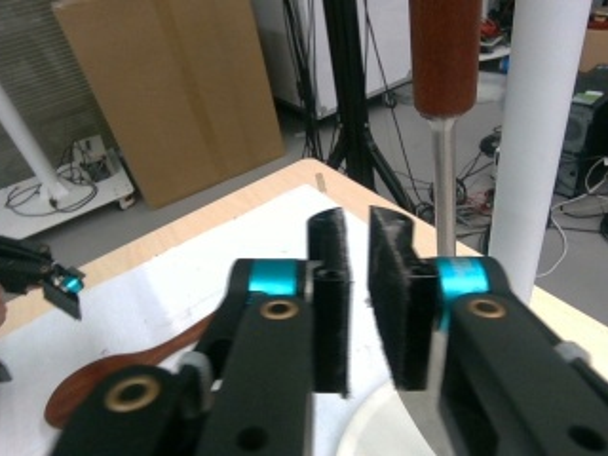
range offset point (595, 40) behind point (175, 225): 135 cm
farther one between point (310, 293) and point (570, 331): point (570, 331)
distance point (570, 331) to point (175, 225): 57 cm
